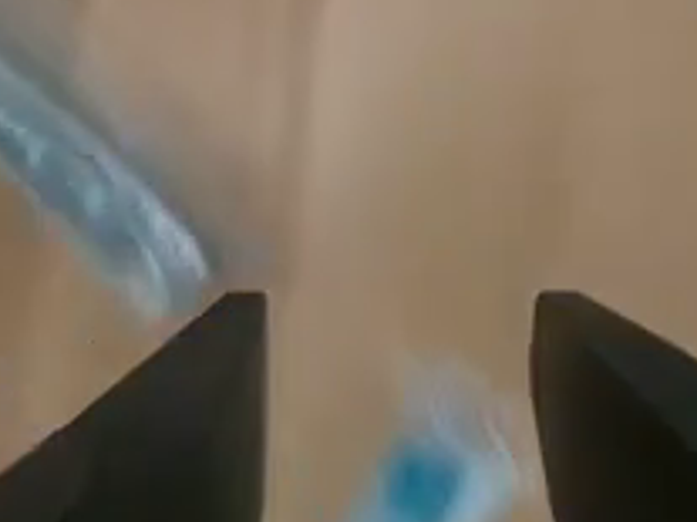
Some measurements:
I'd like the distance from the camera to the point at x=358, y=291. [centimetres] 18.4
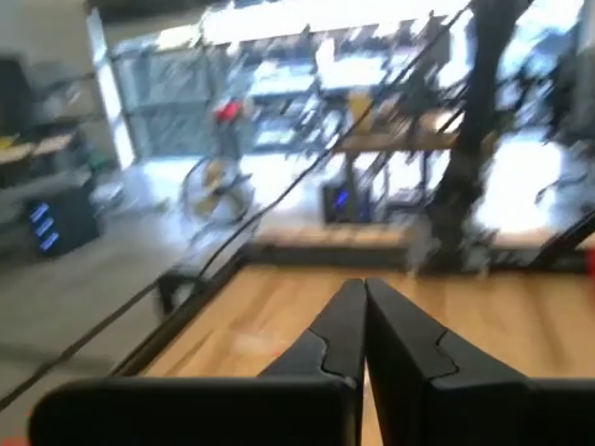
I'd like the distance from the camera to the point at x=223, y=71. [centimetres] 408.9
